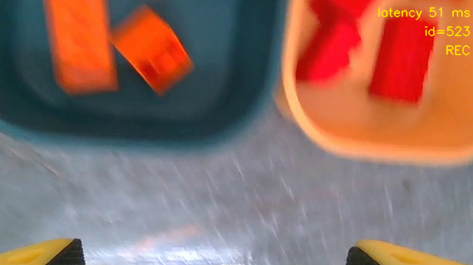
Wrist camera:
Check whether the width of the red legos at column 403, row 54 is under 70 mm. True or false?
true
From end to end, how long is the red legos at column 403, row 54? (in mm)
61 mm, roughly.
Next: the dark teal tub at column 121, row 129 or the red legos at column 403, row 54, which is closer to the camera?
The dark teal tub.
